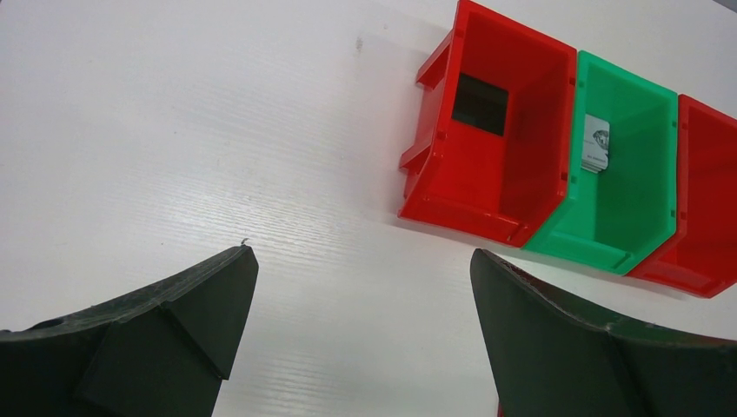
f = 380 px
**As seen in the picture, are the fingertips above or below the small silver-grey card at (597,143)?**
Below.

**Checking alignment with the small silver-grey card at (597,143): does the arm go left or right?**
right

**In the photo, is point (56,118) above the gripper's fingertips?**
Yes.

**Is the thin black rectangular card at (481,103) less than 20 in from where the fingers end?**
Yes.

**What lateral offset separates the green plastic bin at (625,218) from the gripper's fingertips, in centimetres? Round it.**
25 right

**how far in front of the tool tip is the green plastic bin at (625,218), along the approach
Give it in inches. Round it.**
6

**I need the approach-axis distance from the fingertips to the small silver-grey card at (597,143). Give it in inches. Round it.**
9

